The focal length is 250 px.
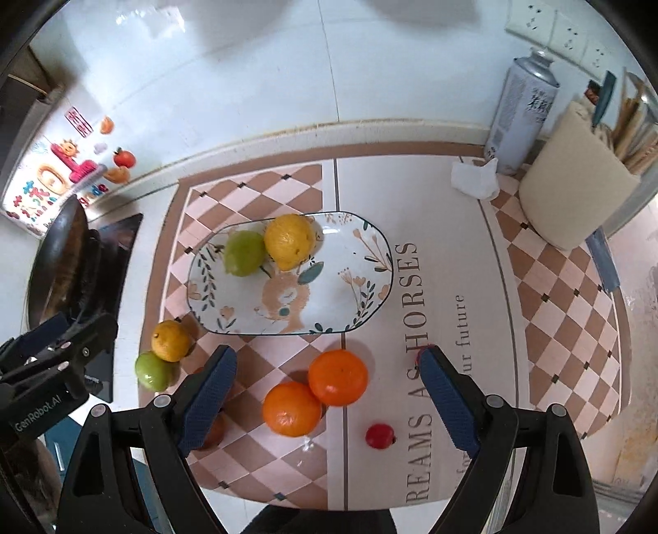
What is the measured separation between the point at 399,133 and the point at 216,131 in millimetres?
322

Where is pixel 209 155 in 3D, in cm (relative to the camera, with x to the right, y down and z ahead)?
(-22.2, -23.2, 40.0)

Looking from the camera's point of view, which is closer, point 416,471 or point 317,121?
point 416,471

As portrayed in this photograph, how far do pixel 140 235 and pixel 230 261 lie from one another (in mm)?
302

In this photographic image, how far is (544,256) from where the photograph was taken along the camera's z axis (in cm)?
28.5

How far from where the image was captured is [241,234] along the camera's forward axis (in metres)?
0.301

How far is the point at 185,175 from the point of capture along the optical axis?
1.418 feet

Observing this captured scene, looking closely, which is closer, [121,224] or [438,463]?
[438,463]

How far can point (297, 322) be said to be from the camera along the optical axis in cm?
29.3

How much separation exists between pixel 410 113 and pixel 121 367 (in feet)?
2.188

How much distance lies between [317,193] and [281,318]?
199 mm

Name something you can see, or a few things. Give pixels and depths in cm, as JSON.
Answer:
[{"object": "checked brown-and-cream counter mat", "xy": [263, 473], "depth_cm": 24.5}, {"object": "yellow citrus", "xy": [290, 241], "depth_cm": 28.1}, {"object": "green round fruit", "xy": [244, 253], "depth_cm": 29.4}, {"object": "small red cherry-like fruit", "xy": [379, 436], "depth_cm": 22.9}]

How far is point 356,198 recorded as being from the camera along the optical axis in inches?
14.23

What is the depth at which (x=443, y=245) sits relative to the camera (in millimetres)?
317

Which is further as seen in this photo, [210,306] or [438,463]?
[210,306]

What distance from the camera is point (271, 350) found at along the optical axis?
30.2 cm

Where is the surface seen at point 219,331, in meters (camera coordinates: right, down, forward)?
(-0.133, 0.064, 0.290)

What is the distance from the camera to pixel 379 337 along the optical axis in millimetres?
289
